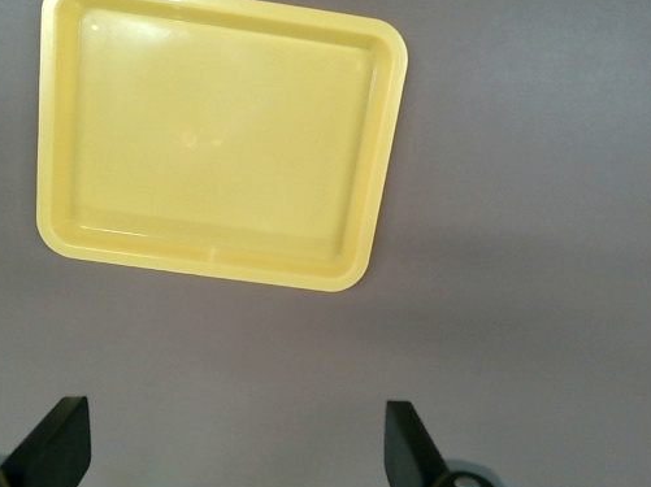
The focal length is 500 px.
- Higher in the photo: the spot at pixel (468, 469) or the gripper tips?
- In the photo, the gripper tips appear higher than the spot at pixel (468, 469).
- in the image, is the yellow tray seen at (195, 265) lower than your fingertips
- No.
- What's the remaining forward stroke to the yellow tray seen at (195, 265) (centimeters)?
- Looks like 34.8 centimeters.
